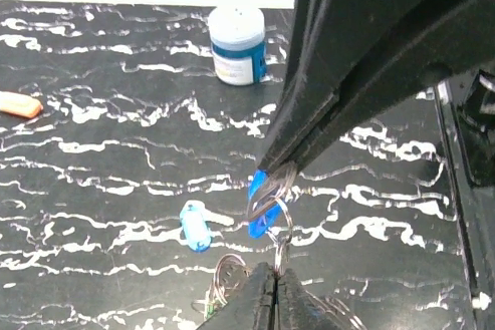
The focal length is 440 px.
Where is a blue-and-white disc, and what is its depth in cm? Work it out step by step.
Location: (237, 44)
Edges: (235, 6), (238, 85)
Apparent span = √((238 − 235)² + (85 − 6)²) = 79 px
Physical span ≈ 8.8 cm
Distance from the camera = focal length × physical span ÷ apparent span = 440 × 8.8 ÷ 79 = 49.0 cm
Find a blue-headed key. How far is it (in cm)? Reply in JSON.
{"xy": [195, 225], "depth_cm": 41.5}
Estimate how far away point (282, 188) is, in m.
0.156
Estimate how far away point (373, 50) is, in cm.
11.9
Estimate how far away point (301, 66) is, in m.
0.140
